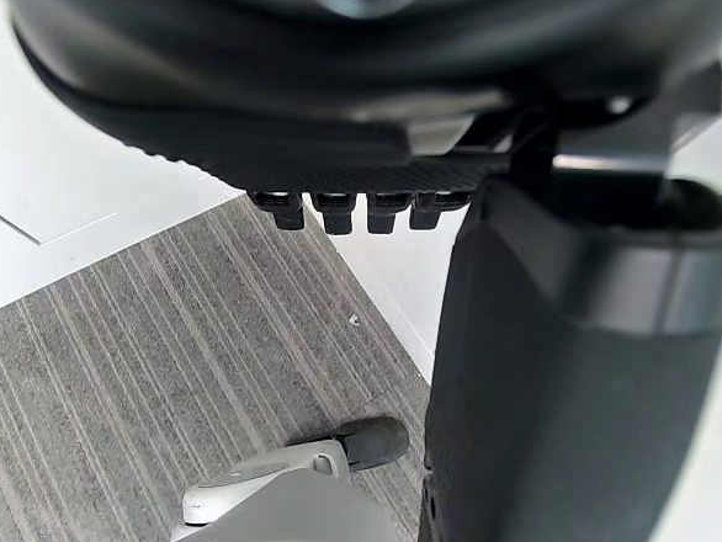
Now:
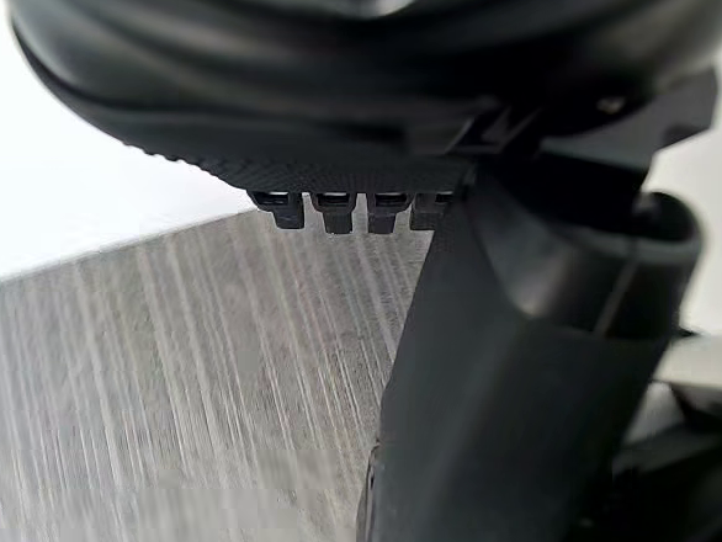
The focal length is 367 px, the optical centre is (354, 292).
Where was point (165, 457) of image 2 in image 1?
out of view
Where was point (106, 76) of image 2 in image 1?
on the gripper
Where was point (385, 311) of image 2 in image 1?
[213, 355]
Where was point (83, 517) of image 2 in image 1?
out of view
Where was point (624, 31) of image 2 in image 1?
on the gripper
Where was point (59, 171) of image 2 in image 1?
out of view
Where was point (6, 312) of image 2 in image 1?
out of view
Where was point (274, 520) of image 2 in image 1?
out of view
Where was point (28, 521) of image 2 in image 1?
out of view
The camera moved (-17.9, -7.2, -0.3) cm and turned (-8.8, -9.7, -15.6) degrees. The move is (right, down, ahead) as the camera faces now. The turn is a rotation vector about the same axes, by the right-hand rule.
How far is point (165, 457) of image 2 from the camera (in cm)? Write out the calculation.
Same point in image 1: out of view, so can't triangulate
Estimated depth ≈ 58.6 cm
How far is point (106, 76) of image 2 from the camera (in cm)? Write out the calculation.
Same point in image 1: it moves with the camera, so can't triangulate
Estimated depth ≈ 4.4 cm
